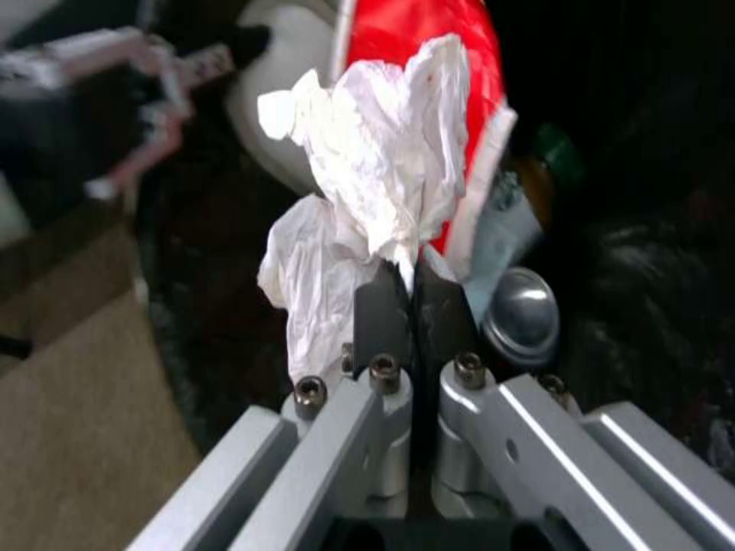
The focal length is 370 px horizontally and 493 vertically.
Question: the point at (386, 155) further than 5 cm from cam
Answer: Yes

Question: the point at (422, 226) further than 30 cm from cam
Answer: No

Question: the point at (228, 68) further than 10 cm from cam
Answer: Yes

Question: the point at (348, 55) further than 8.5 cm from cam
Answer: Yes

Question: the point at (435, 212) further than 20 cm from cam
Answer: No

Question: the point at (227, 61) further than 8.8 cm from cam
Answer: Yes

